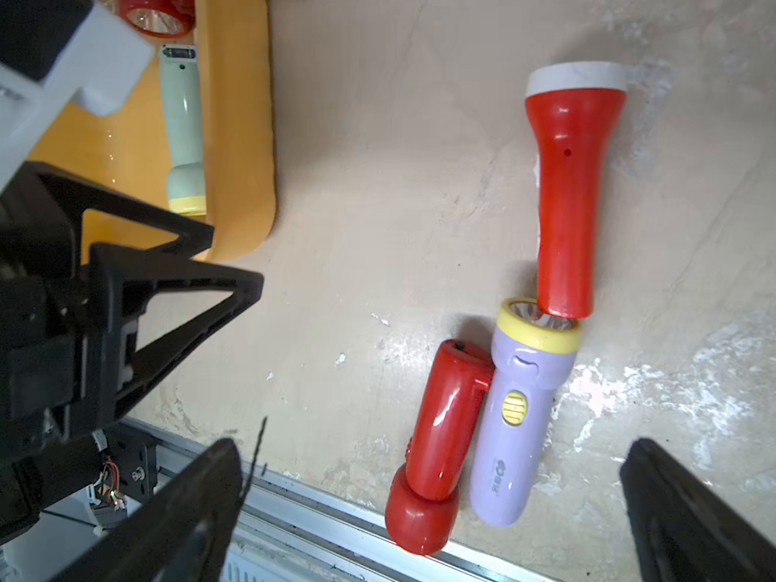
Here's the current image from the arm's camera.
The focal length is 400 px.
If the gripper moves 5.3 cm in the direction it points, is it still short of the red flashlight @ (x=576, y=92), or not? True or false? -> true
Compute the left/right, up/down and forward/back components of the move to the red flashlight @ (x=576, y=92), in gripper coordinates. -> It's 63 mm to the right, 64 mm up and 128 mm forward in the gripper's frame.
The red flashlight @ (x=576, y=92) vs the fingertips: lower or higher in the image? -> The red flashlight @ (x=576, y=92) is higher in the image.
